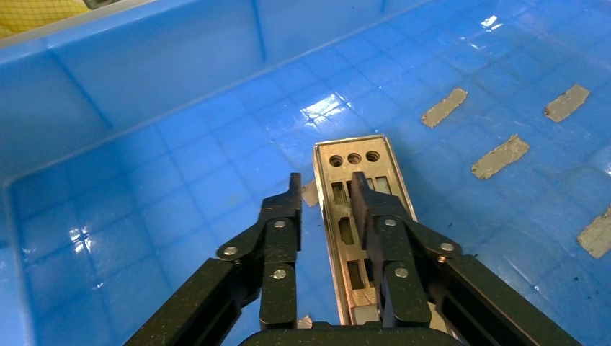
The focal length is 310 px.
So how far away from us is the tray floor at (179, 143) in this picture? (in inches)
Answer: The depth of the tray floor at (179, 143) is 8.3 inches.
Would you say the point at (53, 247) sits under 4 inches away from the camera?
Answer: No
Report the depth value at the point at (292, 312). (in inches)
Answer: Along the camera's viewing axis, the point at (292, 312) is 3.1 inches out.
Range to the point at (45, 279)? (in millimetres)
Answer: In this image, the depth of the point at (45, 279) is roughly 164 millimetres.
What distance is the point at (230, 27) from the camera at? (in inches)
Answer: The point at (230, 27) appears at a camera distance of 8.1 inches.
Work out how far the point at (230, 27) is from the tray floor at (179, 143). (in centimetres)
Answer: The point at (230, 27) and the tray floor at (179, 143) are 8.4 centimetres apart.
